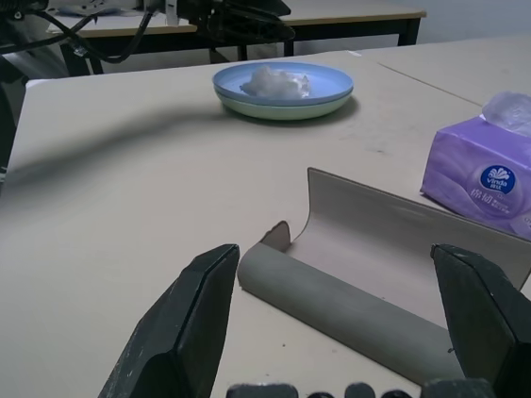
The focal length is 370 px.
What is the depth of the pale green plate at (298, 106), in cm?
48.6
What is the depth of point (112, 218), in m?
0.30
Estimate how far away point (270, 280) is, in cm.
22.6
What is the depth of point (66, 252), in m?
0.27
